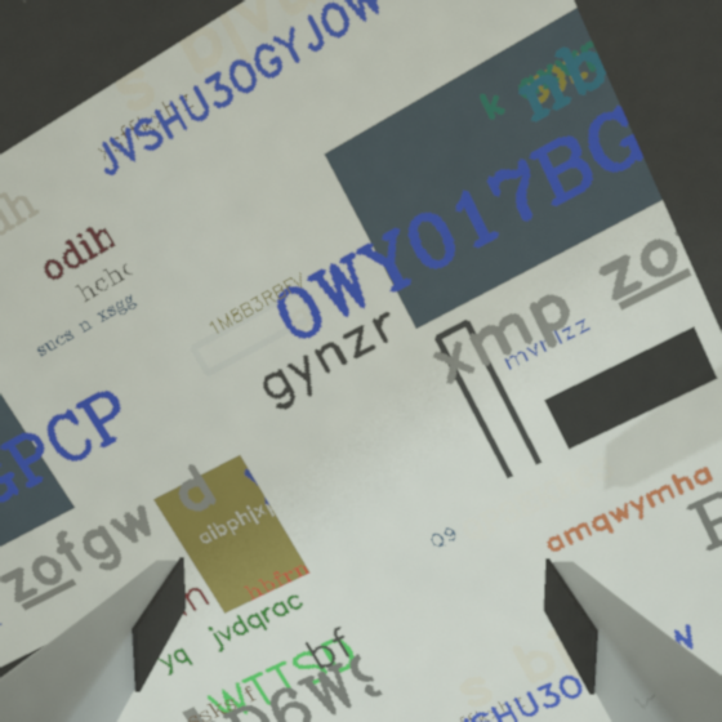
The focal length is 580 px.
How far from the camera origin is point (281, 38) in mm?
126

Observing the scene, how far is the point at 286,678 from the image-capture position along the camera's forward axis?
0.155 metres

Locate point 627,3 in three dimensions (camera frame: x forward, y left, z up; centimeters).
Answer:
(12.2, -5.6, 7.5)

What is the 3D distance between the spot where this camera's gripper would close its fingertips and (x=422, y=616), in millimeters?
39

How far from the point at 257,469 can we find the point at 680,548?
0.106 meters

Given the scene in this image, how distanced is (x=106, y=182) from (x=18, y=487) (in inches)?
3.15

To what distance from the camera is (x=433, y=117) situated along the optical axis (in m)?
0.128

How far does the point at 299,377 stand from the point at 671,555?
0.332 feet

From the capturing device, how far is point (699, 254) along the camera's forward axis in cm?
13.1

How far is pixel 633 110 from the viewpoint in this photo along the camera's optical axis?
12.6 centimetres

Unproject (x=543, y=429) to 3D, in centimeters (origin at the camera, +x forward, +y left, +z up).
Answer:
(14.0, -4.4, -1.6)

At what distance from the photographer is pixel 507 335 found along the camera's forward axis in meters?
0.136

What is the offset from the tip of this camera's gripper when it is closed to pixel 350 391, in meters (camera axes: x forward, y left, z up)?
(0.020, 0.003, 0.038)

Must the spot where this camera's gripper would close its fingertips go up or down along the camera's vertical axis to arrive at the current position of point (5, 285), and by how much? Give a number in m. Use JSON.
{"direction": "up", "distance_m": 0.064}

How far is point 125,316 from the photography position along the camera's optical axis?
0.139m

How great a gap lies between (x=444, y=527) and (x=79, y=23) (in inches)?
5.62

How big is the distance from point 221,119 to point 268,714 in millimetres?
152

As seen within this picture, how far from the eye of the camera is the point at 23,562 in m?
0.152

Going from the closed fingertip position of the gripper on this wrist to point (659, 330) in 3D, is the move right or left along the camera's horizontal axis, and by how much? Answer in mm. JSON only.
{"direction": "right", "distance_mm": 68}

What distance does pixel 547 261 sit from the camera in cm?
13.2

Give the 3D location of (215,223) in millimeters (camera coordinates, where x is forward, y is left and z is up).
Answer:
(134, 33, 32)

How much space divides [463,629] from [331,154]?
121mm
